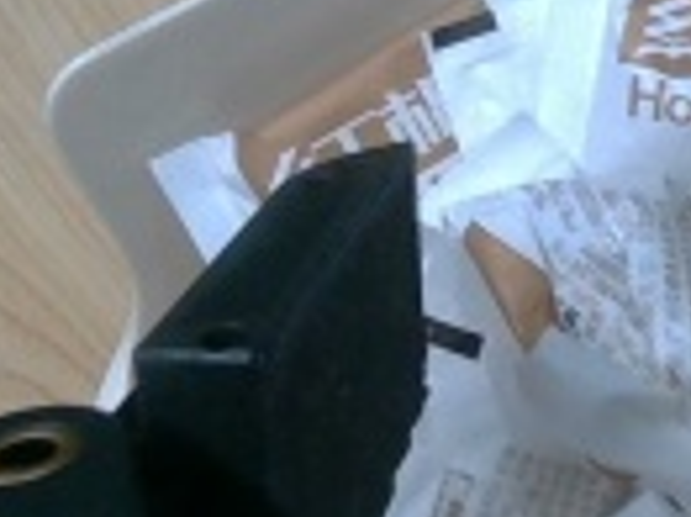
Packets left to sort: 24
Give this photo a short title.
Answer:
Gripper over white packets
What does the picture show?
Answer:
A black gripper part reaches over a pale container filled with white and brown printed packets on a wooden surface.
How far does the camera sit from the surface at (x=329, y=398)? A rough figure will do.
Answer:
8 cm.
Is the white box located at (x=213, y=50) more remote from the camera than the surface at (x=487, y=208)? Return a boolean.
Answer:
True
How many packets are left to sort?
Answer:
There are 24 packets left to sort.
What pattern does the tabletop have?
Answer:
Woodgrain
